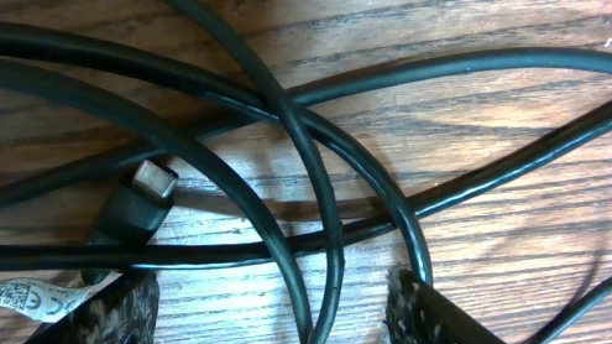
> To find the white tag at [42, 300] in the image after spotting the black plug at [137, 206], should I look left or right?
left
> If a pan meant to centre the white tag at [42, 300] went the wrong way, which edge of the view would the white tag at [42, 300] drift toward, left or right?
left
